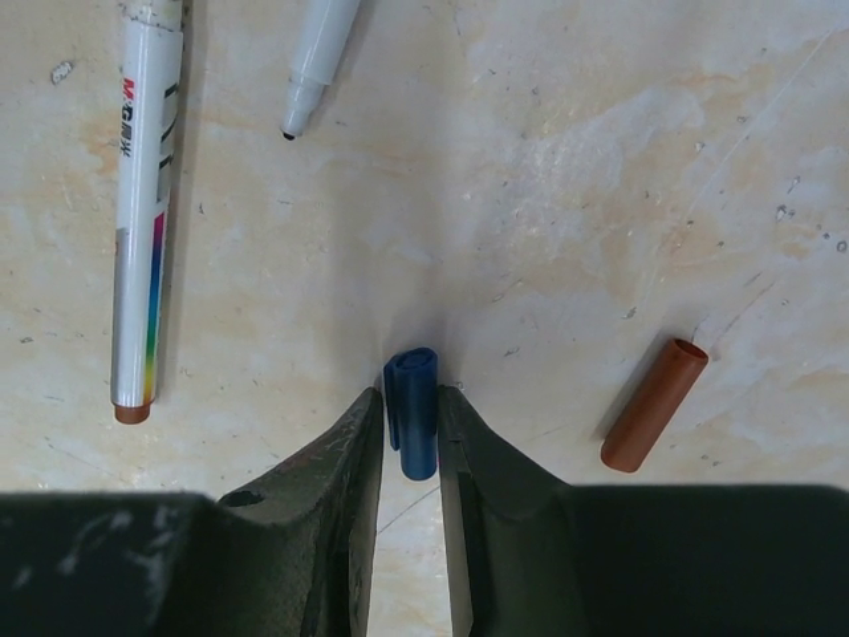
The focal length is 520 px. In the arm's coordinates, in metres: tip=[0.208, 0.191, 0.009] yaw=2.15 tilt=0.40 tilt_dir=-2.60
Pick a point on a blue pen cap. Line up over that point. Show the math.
Blue pen cap: at (411, 370)
Going straight down, the gripper lands at: (411, 393)
Gap right in the image ≈ 0.000 m
Gap up in the image ≈ 0.012 m
Image right, in the arm's axes = (cos(yaw), sin(yaw)) = (cos(2.15), sin(2.15)) = (-0.547, 0.837)
Image up, in the arm's axes = (-sin(yaw), cos(yaw)) = (-0.837, -0.547)
Move = gap right * image right + gap up * image up = 0.000 * (-0.547, 0.837) + 0.012 * (-0.837, -0.547) = (-0.010, -0.007) m
Target = tip + move = (0.208, 0.191) + (-0.010, -0.007) = (0.198, 0.184) m
Length of the move = sqrt((-0.010)^2 + (-0.007)^2) = 0.012 m
Lined up before the move (within 0.02 m)? 0.012 < 0.02, so yes
